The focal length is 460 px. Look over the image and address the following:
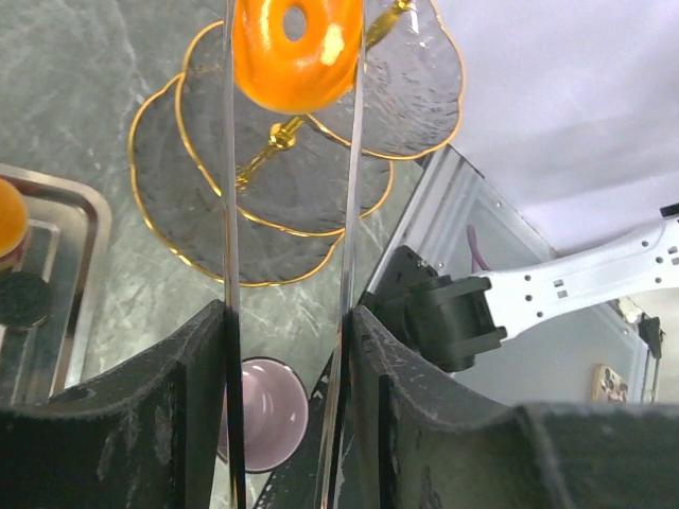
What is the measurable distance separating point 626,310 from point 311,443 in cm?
64.5

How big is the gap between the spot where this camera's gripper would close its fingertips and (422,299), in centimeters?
29.6

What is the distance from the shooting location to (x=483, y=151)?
0.67m

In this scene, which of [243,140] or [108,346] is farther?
[243,140]

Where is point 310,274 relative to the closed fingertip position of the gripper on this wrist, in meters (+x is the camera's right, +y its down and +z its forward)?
(-0.015, 0.002, 0.321)

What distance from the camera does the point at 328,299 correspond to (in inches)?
20.25

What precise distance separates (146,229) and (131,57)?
185 millimetres

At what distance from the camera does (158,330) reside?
412 millimetres

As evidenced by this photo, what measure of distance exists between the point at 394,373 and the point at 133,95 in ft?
1.51

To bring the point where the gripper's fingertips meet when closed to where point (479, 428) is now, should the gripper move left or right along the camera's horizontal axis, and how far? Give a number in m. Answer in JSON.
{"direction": "right", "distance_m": 0.028}

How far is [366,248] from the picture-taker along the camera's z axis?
559 mm

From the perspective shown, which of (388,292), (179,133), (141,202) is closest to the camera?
(141,202)

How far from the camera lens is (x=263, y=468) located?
350mm

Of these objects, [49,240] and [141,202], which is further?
[141,202]

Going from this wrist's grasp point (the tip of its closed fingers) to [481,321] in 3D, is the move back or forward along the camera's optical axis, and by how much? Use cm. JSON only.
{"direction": "forward", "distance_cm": 27.7}

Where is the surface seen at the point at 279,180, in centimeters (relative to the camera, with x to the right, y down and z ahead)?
(-6.7, -8.1, 50.4)

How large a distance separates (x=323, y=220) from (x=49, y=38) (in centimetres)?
32.6

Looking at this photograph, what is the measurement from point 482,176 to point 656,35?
270mm

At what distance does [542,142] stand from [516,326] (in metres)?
0.31

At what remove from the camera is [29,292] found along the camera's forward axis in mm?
353

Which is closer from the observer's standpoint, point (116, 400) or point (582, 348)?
point (116, 400)

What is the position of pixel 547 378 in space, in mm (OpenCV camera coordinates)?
(299, 178, 676)

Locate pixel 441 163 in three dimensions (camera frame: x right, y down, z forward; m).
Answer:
(0.144, -0.129, 0.662)

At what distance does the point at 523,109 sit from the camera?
594 millimetres

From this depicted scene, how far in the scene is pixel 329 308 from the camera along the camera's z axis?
0.51 meters

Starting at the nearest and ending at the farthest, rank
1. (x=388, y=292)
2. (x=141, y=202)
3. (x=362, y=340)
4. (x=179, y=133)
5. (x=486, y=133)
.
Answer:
1. (x=362, y=340)
2. (x=141, y=202)
3. (x=179, y=133)
4. (x=388, y=292)
5. (x=486, y=133)

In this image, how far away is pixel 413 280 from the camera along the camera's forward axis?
575 mm
